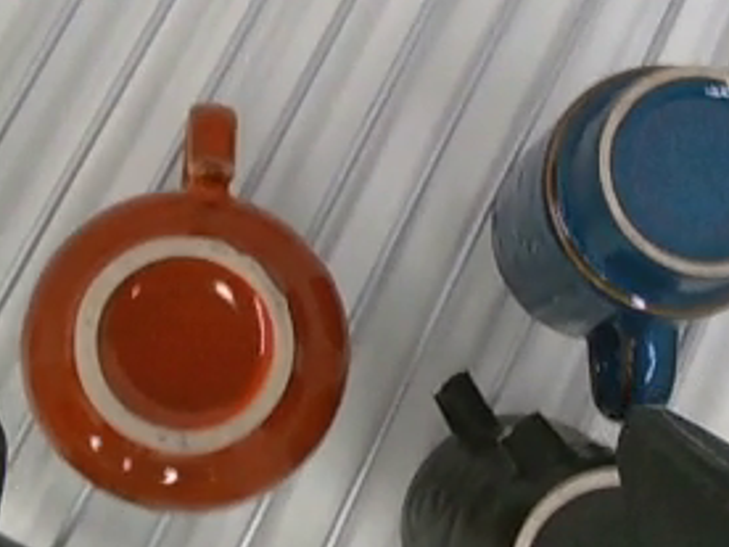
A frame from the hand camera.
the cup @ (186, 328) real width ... 7.7 centimeters
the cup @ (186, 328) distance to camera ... 24.2 centimeters
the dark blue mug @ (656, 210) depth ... 23.5 centimeters
